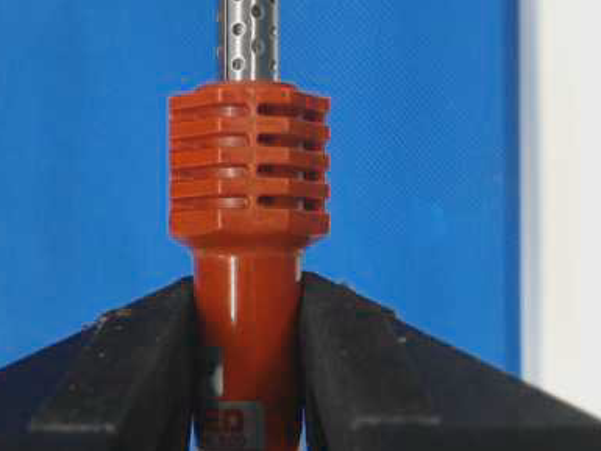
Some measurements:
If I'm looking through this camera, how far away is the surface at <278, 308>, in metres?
0.149 m

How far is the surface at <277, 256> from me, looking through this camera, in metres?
0.149 m

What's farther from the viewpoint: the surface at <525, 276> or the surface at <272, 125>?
the surface at <525, 276>

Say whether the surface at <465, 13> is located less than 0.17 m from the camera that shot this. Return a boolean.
false

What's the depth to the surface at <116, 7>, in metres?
0.279 m

